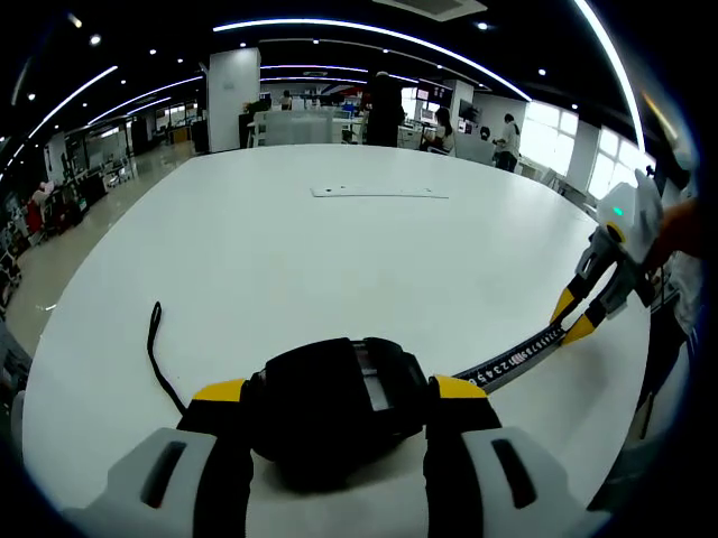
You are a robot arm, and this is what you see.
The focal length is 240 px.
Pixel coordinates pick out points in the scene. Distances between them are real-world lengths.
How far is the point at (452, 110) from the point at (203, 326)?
4.094 m
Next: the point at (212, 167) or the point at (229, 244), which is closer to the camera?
the point at (229, 244)
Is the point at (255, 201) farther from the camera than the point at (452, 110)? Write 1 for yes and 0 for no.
0
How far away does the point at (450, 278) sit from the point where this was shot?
0.257 m
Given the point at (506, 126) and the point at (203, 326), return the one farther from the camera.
the point at (506, 126)
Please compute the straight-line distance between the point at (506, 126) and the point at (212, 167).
4.451 m
